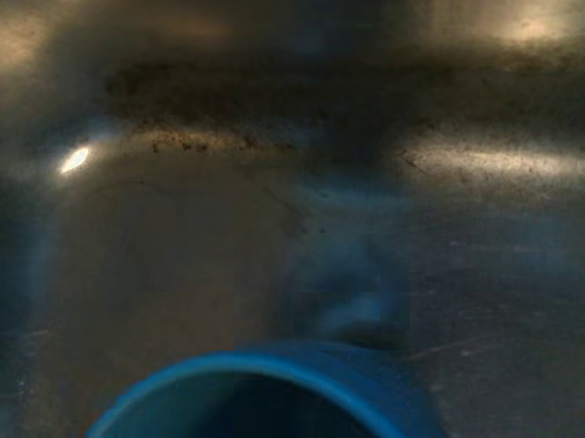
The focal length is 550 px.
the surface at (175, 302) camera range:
0.200 m
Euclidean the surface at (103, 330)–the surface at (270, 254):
0.069 m
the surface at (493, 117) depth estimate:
0.182 m
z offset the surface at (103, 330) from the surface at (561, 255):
0.028 m
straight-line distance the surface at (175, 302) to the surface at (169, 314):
0.005 m
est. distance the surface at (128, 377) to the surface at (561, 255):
0.156 m
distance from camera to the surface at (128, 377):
0.202 m
